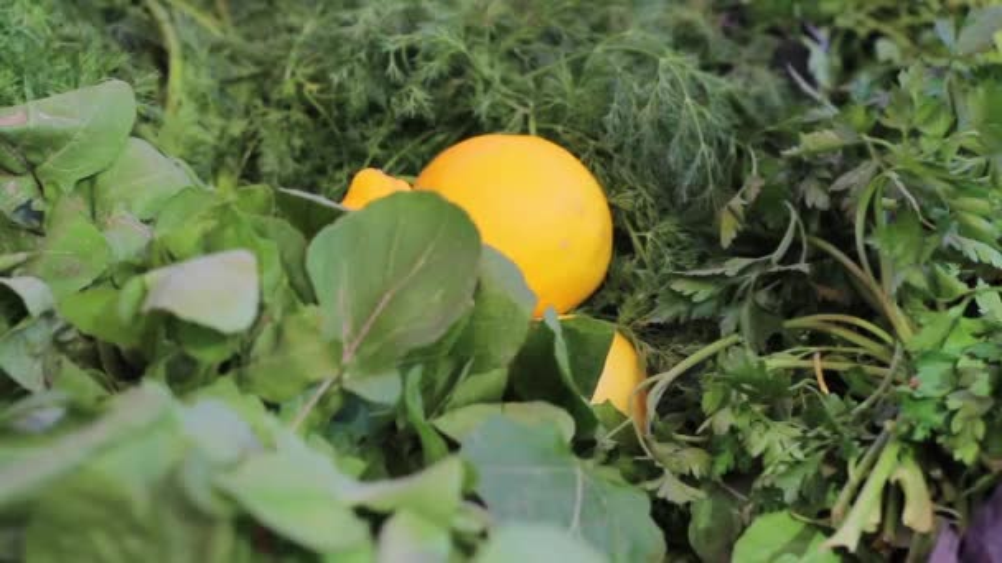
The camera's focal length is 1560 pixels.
range to the yellow lemon at column 531, row 211 ... 512 mm
the broad green leaf at column 393, row 277 width estimate ... 53 mm
